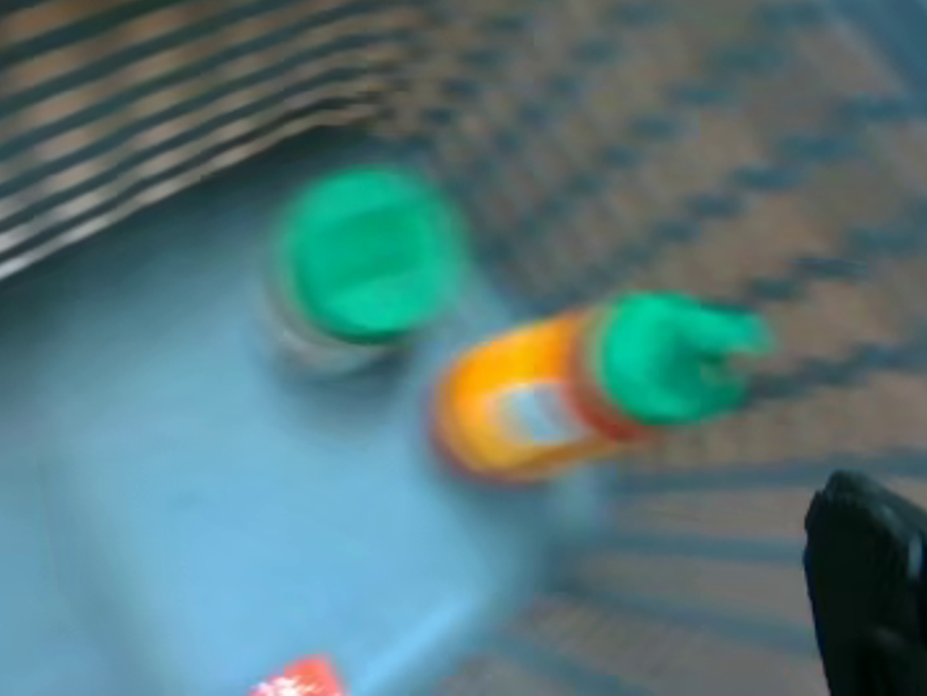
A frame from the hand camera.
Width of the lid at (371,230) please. 6.7 cm.
